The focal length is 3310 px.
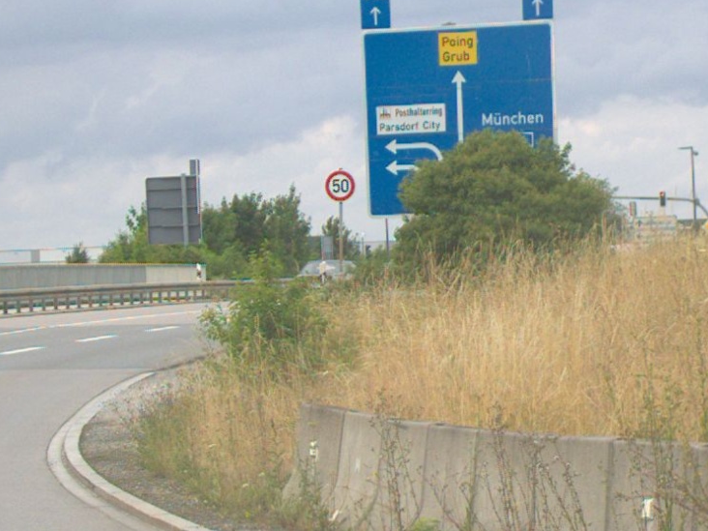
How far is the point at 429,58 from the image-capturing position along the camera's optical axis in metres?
62.2

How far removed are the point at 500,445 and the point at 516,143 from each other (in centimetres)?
3544

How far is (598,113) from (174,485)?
36.4m

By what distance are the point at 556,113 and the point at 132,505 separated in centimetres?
3741

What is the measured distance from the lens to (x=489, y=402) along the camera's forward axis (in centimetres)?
2122

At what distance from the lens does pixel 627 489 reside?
1660 centimetres

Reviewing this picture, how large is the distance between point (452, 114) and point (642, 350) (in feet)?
134

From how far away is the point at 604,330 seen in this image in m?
23.1

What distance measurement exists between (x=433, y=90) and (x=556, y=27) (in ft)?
8.61

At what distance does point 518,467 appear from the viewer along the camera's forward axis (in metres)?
18.1

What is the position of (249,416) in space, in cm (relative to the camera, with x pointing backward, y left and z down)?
(-2760, 87, 125)

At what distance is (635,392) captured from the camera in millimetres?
19468

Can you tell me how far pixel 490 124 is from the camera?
6187 centimetres

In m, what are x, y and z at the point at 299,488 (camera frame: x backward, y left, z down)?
(-22.93, 0.38, 1.54)

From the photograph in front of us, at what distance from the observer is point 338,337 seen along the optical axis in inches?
1291

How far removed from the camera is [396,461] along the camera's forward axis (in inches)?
815

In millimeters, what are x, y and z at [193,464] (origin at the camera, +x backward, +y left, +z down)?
(-26624, 1287, 1591)

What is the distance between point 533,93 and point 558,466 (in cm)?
4472
